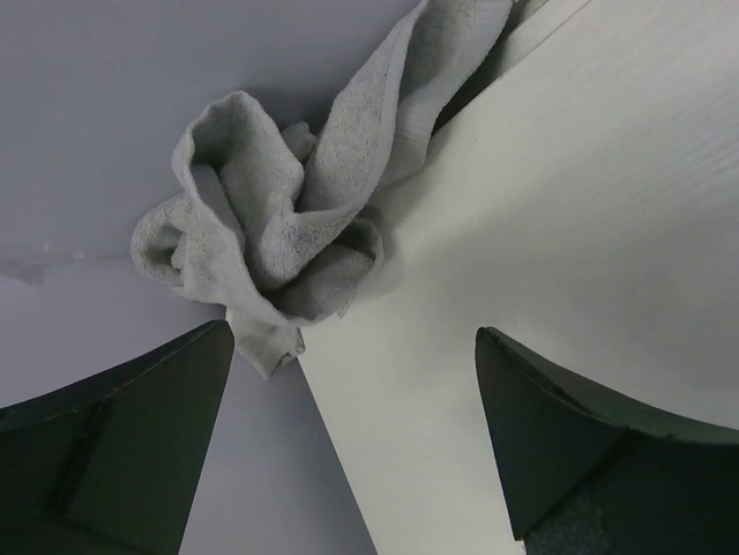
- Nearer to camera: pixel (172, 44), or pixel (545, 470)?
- Pixel (545, 470).
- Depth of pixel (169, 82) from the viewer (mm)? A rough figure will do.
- 183mm.
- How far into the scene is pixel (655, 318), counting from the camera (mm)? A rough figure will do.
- 150mm.
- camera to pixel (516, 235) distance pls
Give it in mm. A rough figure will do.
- 180mm.
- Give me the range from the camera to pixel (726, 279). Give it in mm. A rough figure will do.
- 135mm.
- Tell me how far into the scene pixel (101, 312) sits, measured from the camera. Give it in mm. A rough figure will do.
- 275mm.
